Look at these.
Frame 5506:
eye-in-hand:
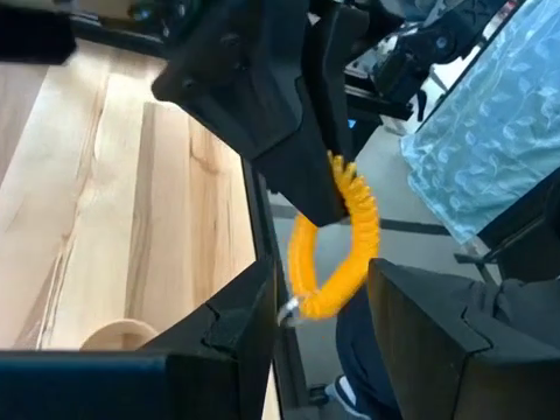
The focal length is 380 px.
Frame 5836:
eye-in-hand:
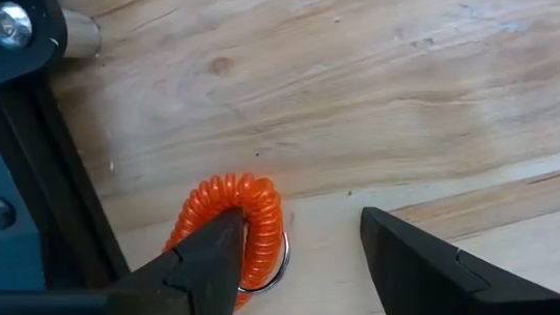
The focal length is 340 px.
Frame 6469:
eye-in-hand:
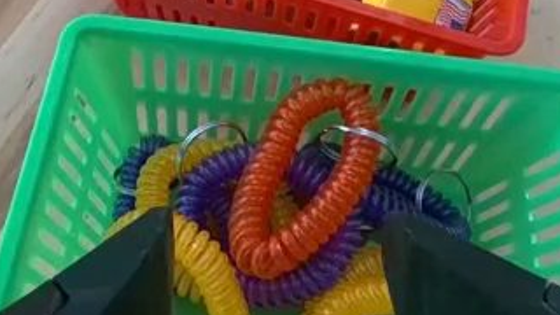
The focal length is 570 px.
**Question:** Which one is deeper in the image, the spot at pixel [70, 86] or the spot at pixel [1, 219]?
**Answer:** The spot at pixel [1, 219]

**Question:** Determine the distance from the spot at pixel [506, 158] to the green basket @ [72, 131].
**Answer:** 137mm

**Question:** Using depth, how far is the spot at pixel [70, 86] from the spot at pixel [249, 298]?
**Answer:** 77mm

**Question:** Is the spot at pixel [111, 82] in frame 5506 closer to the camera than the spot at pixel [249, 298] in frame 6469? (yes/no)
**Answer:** No

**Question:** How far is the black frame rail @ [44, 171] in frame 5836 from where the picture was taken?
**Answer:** 90mm

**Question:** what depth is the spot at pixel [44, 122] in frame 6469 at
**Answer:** 144mm

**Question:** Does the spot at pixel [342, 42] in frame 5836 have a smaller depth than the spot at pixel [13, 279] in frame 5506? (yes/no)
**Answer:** Yes

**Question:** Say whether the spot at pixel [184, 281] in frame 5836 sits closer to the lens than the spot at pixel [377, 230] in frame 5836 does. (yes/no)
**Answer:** Yes

